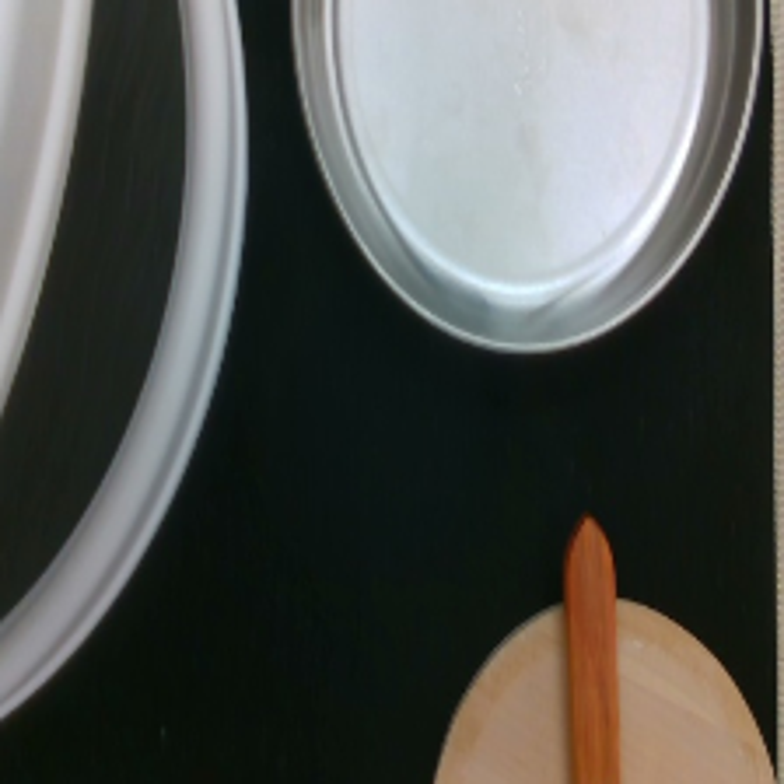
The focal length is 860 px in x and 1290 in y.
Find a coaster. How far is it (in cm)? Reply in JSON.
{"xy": [684, 712], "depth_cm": 31.3}
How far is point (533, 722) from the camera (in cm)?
31.2
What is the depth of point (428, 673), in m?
0.313
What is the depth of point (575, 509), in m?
0.315
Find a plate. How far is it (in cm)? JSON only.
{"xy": [526, 159], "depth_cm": 31.7}
